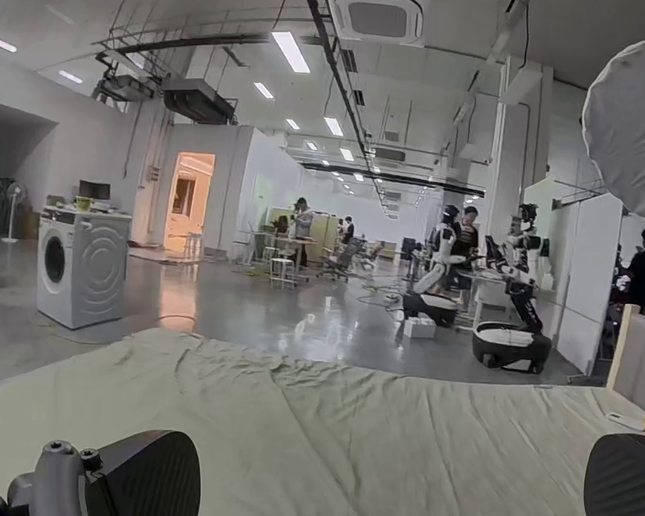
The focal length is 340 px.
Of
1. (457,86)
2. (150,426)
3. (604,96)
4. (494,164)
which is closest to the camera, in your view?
(150,426)

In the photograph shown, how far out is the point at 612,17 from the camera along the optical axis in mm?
3089

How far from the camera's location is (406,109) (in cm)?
790.3

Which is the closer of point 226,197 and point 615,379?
point 615,379

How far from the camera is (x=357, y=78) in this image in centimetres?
754.1

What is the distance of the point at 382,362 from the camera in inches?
106.86

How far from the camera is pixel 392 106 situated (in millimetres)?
8004

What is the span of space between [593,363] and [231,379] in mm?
2972

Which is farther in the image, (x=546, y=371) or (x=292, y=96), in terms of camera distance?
(x=292, y=96)

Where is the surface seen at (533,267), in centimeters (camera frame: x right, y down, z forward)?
(176.9, 7.9, 252.7)

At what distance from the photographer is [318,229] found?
722.9cm

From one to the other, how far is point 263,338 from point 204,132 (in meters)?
6.05

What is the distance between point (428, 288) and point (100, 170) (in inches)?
278.53

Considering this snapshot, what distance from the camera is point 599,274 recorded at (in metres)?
2.40

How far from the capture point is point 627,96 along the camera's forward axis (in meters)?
0.84

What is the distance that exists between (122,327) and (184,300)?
4.647 feet

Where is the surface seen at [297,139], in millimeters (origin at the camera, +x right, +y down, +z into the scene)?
(-663, -2820, 8014)

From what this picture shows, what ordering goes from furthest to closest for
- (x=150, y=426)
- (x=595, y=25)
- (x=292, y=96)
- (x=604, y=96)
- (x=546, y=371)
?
(x=292, y=96) → (x=595, y=25) → (x=546, y=371) → (x=604, y=96) → (x=150, y=426)

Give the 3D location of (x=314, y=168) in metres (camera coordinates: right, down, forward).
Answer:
(-0.230, -2.020, 7.655)

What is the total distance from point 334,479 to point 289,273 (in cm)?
576.6

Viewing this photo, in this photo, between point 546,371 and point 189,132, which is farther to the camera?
point 189,132

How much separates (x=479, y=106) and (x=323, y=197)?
13.381 ft

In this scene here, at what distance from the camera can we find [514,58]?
5232 millimetres
